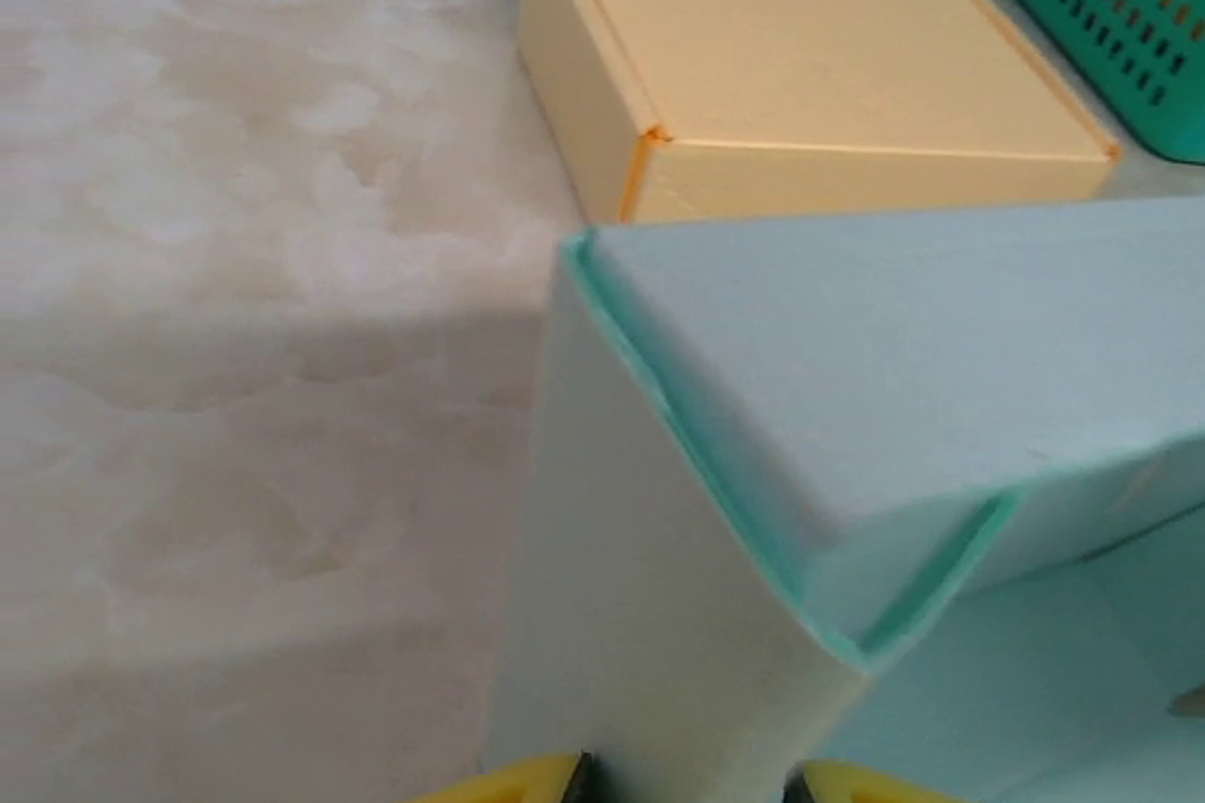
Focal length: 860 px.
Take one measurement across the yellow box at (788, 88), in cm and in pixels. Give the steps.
Actual span ≈ 15.9 cm
Edge pixels: (535, 88), (1068, 88)
Span in the image = 1068 − 535 = 533 px
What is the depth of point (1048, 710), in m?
0.183
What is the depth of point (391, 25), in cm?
25.3
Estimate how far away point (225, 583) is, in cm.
14.8
